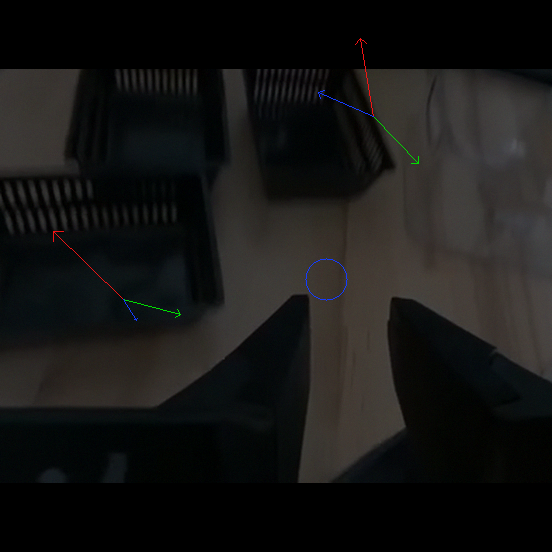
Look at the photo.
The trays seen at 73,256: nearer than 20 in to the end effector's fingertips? Yes
